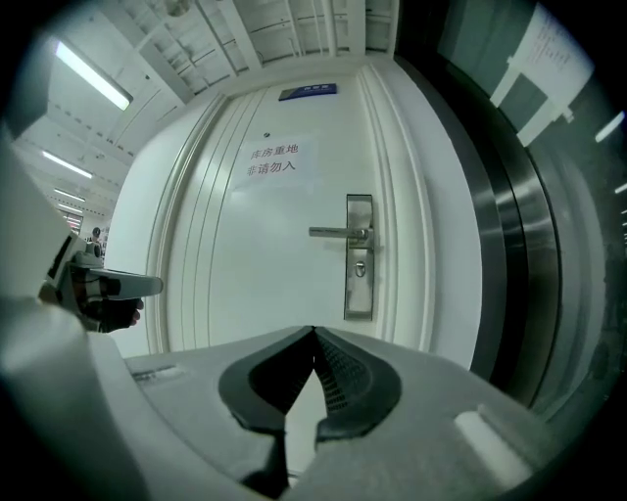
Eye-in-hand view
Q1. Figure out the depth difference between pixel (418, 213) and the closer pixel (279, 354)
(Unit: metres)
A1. 0.223

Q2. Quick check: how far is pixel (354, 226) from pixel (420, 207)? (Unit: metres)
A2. 0.165

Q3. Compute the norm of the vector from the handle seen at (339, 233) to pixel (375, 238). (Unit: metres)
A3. 0.100

